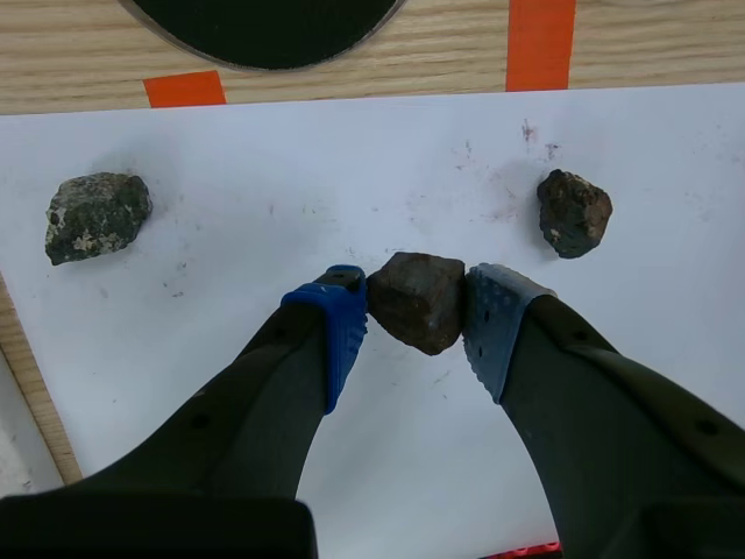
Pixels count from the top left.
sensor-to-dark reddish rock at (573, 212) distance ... 0.134 m.
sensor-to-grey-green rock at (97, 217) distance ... 0.114 m.
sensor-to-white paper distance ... 0.134 m.
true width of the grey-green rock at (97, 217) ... 0.027 m.
